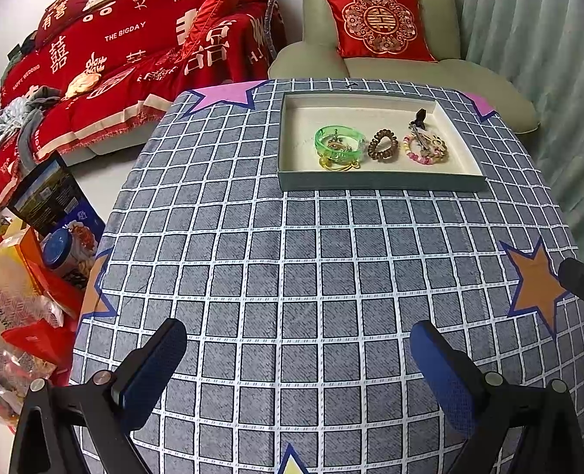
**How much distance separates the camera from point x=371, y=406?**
20.2cm

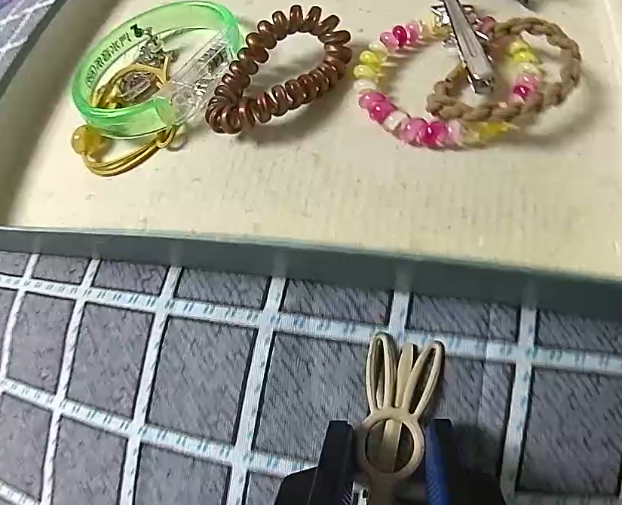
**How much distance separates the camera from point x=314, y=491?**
8.5cm

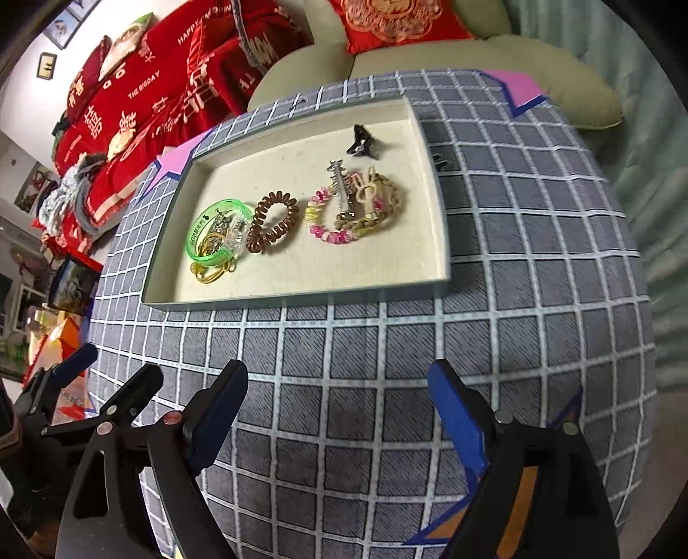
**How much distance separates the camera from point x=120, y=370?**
26.3cm

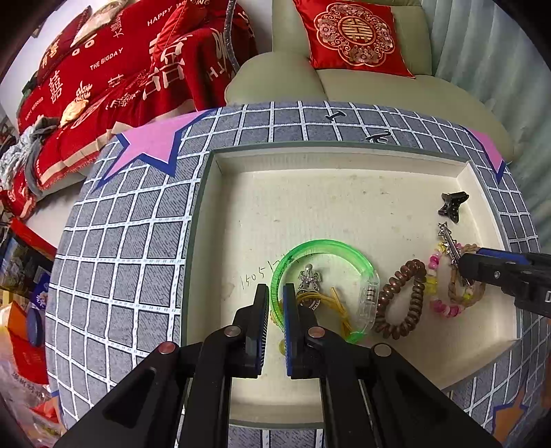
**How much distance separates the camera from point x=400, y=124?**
23.6cm

